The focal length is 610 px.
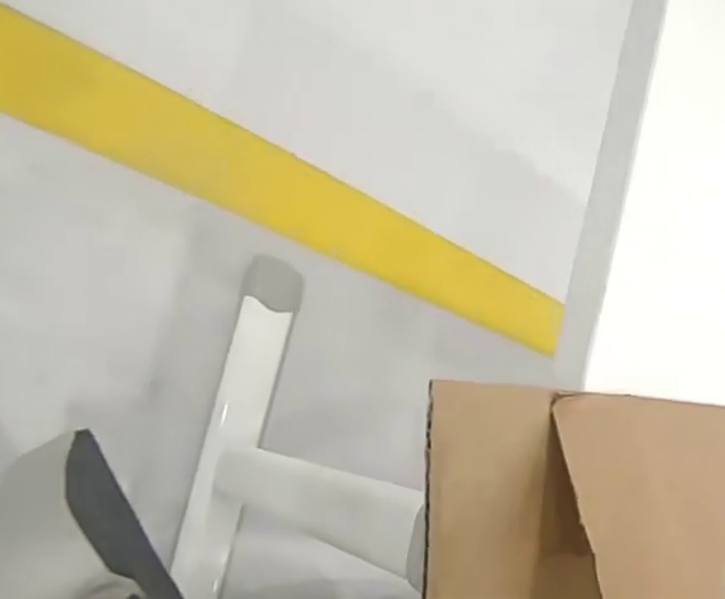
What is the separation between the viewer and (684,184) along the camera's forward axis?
20.4cm

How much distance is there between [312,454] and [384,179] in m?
0.38

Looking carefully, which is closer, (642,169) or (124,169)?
(642,169)

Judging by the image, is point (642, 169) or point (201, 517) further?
point (201, 517)

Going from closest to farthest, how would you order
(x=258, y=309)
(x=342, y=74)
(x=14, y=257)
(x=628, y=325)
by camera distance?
(x=628, y=325) → (x=14, y=257) → (x=258, y=309) → (x=342, y=74)

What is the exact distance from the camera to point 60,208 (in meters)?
0.68

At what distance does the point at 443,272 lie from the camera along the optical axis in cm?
91.5

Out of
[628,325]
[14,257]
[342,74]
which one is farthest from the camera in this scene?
[342,74]

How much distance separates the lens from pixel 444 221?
93.1 centimetres

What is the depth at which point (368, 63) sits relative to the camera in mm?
890

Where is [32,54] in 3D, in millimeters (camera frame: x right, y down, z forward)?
(-315, -231, 690)

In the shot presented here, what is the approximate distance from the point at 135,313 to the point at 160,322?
0.03 m

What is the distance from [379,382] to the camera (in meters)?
0.84

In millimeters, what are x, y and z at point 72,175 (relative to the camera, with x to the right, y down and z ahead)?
(-287, -119, 693)

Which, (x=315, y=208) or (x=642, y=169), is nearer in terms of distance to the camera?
(x=642, y=169)

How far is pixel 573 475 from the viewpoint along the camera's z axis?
0.15 metres

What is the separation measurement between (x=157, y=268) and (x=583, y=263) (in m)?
0.60

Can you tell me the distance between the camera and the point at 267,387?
748 millimetres

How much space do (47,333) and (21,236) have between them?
3.71 inches

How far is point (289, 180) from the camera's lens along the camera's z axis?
0.81 metres

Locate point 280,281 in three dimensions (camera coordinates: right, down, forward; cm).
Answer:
(-9.7, -1.9, 78.0)

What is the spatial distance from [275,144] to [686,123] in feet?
2.12

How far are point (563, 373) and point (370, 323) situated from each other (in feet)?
2.18
